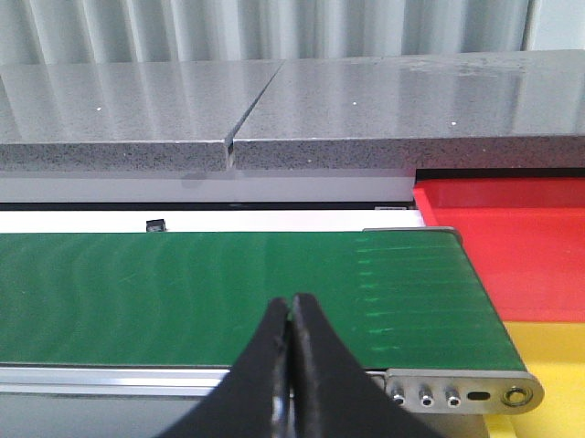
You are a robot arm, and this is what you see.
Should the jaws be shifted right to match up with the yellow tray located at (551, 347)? Yes.
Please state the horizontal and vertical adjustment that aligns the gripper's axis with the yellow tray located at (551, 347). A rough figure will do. In the gripper frame, pointing the fingers straight at the yellow tray located at (551, 347) calls for a shift of 18 cm to the right and 14 cm down.
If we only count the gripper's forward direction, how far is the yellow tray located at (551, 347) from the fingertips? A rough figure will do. The approach-axis offset between the TCP and the yellow tray located at (551, 347) is 17 cm.
